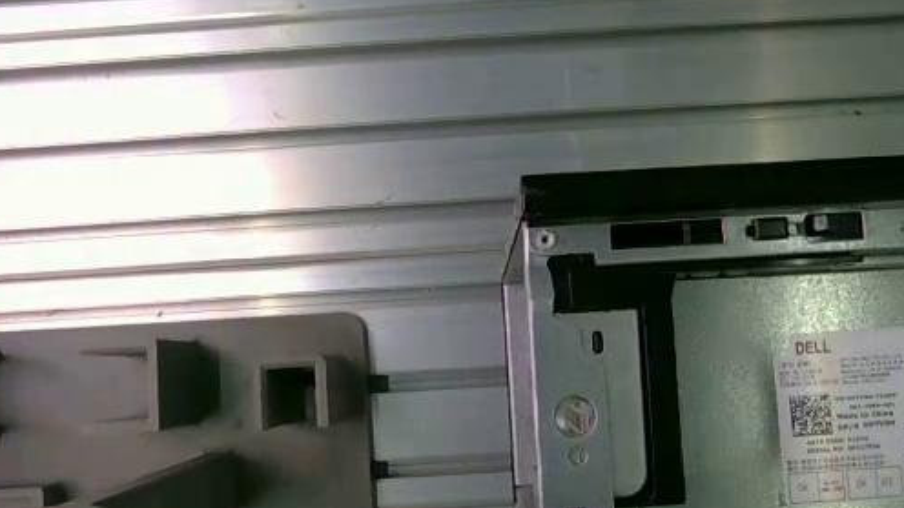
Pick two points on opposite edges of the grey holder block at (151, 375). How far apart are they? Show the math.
True size ≈ 3.5 cm
Edges: (150, 345), (154, 430)
Apparent size = √((154 - 150)² + (430 - 345)²) = 85 px
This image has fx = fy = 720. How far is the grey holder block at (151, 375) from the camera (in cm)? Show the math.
Depth = focal length × true size / apparent size = 720 × 3.5 / 85 = 29.6 cm
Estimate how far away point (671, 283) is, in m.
0.171
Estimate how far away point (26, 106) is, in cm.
34.9
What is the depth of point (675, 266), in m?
0.173
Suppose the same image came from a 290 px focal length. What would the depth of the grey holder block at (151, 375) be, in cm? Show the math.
Depth = focal length × true size / apparent size = 290 × 3.5 / 85 = 11.9 cm
